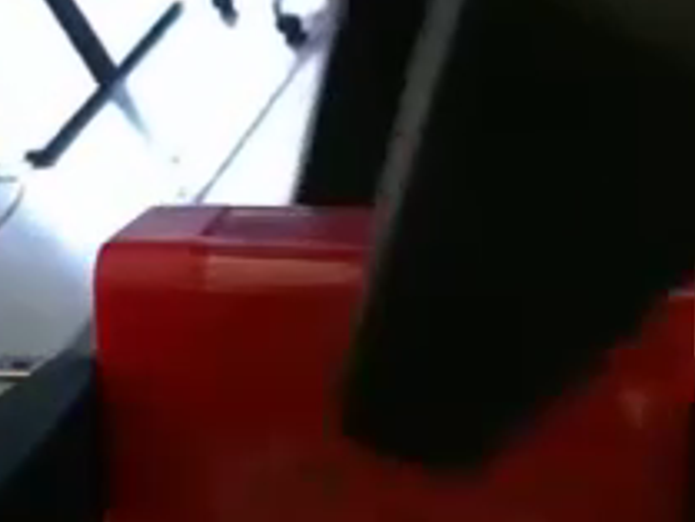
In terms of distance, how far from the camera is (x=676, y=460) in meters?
0.098

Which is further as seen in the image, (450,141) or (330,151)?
(330,151)

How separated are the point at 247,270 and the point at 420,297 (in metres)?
0.025

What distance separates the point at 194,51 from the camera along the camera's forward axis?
10.175 ft

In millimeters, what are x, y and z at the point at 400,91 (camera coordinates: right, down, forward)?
(7, -23, 146)

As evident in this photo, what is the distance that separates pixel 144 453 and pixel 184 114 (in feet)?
9.172

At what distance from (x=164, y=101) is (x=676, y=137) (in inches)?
115.79

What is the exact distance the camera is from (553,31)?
0.069 metres

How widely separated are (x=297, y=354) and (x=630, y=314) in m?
0.033

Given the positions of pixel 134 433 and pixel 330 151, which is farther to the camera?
pixel 330 151

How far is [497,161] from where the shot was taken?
0.240 ft

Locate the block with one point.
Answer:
(387,483)

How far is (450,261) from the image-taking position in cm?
7.7

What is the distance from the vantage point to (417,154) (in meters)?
0.075

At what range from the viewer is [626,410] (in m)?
0.099

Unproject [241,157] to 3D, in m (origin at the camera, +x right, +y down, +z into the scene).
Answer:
(-0.257, -0.247, 2.548)

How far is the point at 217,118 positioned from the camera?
9.000 feet

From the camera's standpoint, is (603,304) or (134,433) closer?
(603,304)
